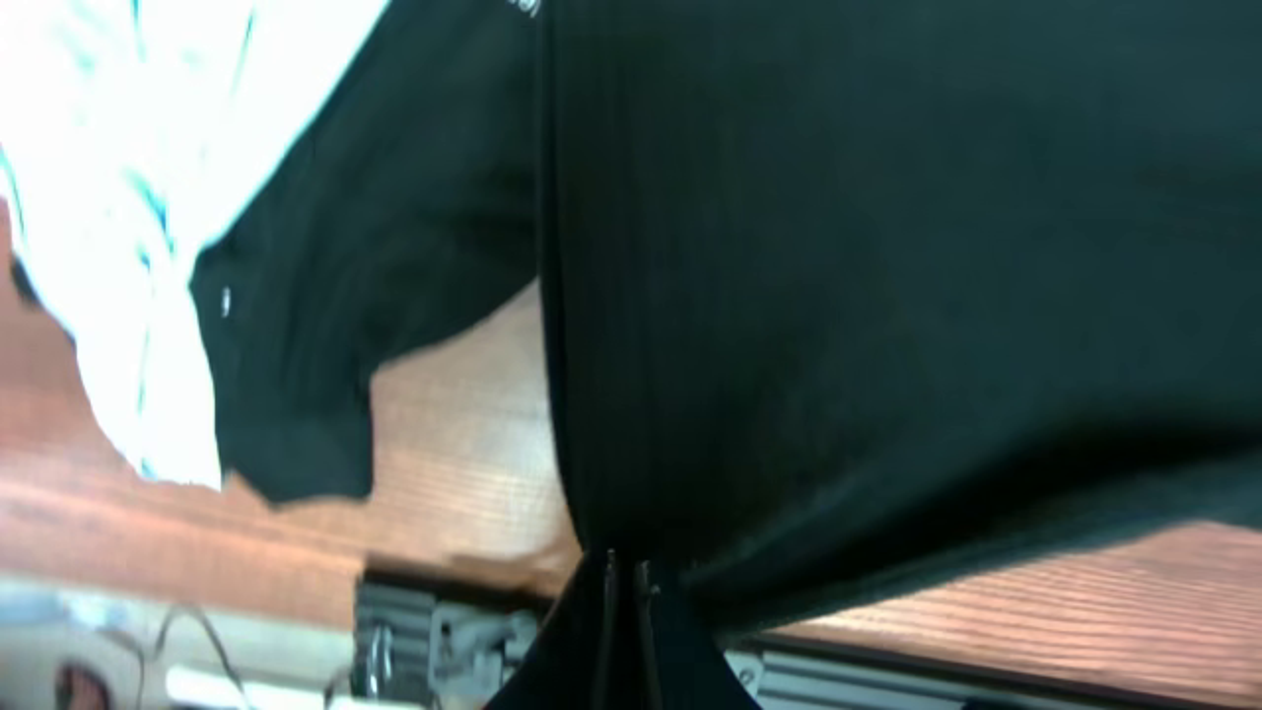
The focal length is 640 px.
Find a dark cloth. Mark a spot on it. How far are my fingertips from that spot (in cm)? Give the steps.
Where the fingertips would meet: pixel (626, 583), depth ≈ 9.5 cm
Dark cloth: pixel (375, 255), depth ≈ 32.4 cm
Forward = object depth - fingertip depth = 32.4 - 9.5 = 22.9 cm
Right of the fingertips ≈ -13.0 cm
Down from the fingertips ≈ -8.5 cm
Straight-line distance = sqrt(forward^2 + right^2 + down^2) = sqrt(22.9^2 + (-13.0)^2 + (-8.5)^2) = 27.7 cm
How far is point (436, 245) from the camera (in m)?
0.321
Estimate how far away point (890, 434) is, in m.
0.314
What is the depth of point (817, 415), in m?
0.315
